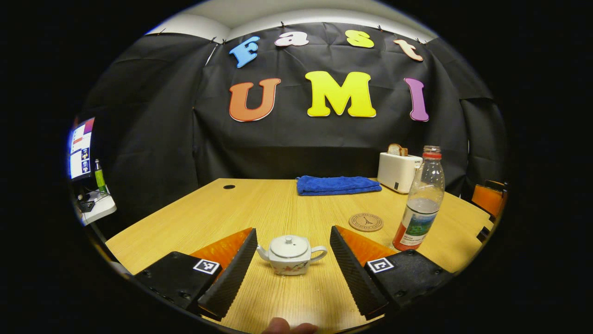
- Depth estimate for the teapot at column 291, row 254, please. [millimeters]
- 156 millimetres
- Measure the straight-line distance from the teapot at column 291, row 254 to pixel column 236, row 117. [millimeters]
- 808 millimetres
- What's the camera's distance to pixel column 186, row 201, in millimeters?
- 415 millimetres
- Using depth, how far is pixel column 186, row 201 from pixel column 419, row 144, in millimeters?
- 1122 millimetres
